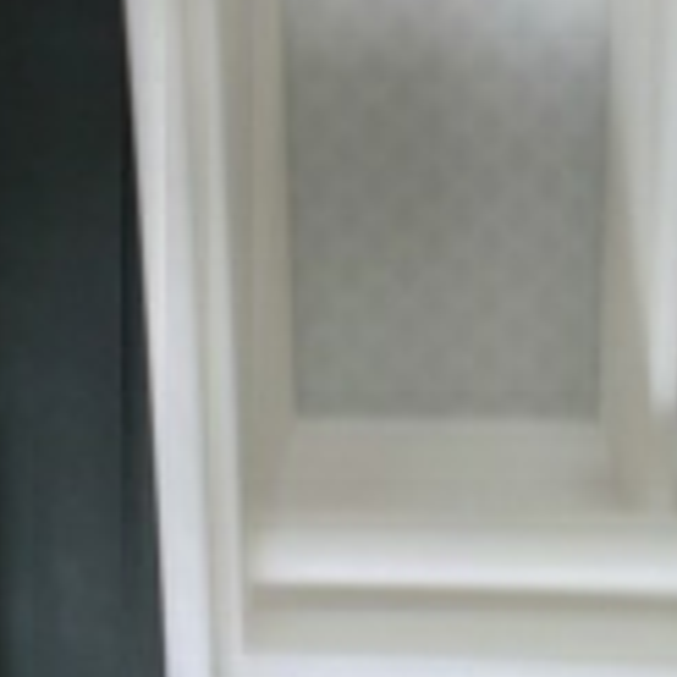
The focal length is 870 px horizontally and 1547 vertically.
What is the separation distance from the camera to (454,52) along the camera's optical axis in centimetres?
16.4

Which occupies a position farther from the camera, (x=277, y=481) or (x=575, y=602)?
(x=277, y=481)

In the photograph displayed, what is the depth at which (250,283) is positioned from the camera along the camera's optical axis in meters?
0.132

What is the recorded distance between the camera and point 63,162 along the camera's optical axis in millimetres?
175

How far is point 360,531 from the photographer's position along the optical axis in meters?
0.128

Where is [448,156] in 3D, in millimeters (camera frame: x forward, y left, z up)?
(168, -21, 20)

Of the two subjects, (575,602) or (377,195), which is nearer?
(575,602)

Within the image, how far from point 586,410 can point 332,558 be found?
69mm

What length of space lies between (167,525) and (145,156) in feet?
0.093

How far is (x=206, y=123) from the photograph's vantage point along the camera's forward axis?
117mm

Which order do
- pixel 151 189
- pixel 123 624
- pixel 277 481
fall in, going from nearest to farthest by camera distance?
1. pixel 151 189
2. pixel 277 481
3. pixel 123 624

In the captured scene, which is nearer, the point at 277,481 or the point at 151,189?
the point at 151,189

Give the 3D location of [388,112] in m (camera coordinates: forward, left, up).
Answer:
(0.167, -0.010, 0.025)

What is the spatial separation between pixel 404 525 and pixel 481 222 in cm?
5.3

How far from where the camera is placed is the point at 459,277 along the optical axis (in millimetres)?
172

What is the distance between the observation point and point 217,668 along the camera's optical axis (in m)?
0.125

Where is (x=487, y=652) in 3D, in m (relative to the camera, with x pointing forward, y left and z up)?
(0.123, -0.021, -0.025)

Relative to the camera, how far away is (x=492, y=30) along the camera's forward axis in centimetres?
16.3

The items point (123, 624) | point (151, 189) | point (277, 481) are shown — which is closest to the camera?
point (151, 189)

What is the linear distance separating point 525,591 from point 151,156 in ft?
0.206

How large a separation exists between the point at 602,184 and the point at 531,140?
0.049 feet

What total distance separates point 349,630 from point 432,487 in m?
0.041

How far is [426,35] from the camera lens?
0.539ft
